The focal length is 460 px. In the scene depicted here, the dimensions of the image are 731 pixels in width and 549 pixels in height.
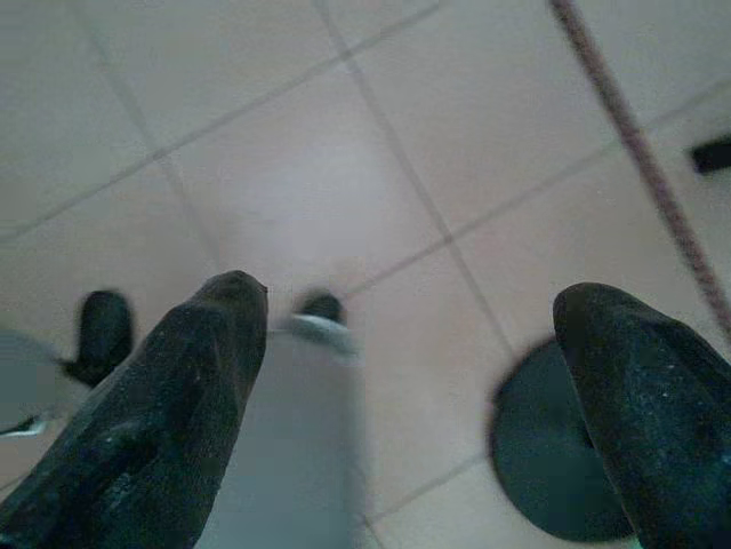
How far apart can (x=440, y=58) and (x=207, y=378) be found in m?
0.683

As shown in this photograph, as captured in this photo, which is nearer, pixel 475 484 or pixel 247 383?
pixel 247 383

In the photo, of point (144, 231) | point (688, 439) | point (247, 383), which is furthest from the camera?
point (144, 231)

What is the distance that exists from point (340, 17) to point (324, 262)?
13.76 inches

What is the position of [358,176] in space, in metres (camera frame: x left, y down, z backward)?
(0.006, -0.127, -0.648)

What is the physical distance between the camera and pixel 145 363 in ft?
0.211

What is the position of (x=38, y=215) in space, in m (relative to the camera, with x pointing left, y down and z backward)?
(0.440, -0.068, -0.614)

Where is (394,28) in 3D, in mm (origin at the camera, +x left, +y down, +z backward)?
(-47, -343, -652)

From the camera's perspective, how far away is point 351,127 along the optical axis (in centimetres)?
64.7

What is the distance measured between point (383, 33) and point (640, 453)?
27.01 inches

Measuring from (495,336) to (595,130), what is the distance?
0.345 metres

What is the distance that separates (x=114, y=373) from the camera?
0.209 ft

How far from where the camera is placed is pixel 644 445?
0.067 m

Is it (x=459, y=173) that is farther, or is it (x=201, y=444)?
(x=459, y=173)

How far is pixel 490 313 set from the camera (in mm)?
664

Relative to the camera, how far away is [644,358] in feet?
0.228

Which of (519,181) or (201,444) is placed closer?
(201,444)

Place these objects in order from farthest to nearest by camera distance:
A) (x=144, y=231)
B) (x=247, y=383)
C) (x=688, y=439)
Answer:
(x=144, y=231)
(x=247, y=383)
(x=688, y=439)

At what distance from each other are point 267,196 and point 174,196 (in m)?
0.129

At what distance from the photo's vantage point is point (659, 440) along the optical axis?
6.5 cm

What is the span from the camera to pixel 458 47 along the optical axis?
65.9cm

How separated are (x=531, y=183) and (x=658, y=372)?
0.652 metres

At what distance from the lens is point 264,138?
0.638m
